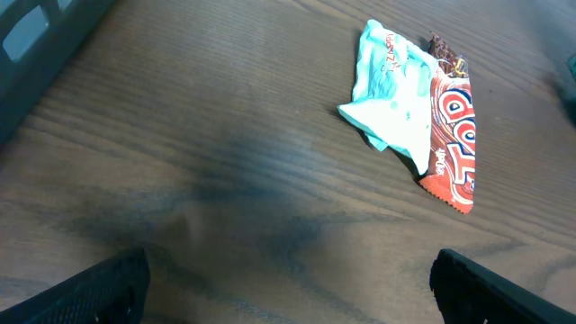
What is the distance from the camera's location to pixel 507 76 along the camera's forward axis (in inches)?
13.11

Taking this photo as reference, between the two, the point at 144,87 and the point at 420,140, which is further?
the point at 420,140

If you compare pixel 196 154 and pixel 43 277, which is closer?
pixel 43 277

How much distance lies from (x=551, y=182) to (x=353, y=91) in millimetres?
225

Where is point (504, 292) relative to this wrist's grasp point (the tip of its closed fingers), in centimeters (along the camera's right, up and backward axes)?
(4.9, 0.4, 3.0)

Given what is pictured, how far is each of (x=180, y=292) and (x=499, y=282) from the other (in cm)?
14.4

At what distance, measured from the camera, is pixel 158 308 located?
14.9 centimetres

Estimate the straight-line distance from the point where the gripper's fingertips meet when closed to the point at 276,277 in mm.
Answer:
85

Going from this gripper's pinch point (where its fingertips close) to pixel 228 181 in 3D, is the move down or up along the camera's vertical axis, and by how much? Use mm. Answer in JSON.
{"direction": "up", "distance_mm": 22}

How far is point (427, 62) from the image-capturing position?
25.4 cm

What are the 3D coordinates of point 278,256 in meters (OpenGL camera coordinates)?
(-0.007, -0.057, -0.177)

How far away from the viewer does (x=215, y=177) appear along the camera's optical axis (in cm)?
18.3

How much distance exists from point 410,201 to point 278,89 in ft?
0.437

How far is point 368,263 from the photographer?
0.194m

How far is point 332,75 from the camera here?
24.8 centimetres

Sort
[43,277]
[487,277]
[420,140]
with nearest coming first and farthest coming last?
1. [487,277]
2. [43,277]
3. [420,140]

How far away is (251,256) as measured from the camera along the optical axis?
17.3 centimetres

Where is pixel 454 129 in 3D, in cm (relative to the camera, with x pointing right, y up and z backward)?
(13.7, 2.8, -24.3)

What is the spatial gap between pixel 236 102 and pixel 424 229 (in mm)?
168

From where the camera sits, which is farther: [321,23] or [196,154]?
[321,23]

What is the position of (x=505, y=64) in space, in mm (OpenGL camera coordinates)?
(254, 116, -342)

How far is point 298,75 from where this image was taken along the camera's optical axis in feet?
0.774

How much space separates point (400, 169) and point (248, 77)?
0.139m

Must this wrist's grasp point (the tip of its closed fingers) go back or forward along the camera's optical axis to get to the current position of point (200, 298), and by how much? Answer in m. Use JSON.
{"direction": "forward", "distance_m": 0.061}

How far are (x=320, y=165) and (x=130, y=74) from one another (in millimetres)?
142

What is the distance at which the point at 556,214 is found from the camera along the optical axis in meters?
0.270

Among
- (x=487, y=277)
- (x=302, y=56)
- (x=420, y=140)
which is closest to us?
(x=487, y=277)
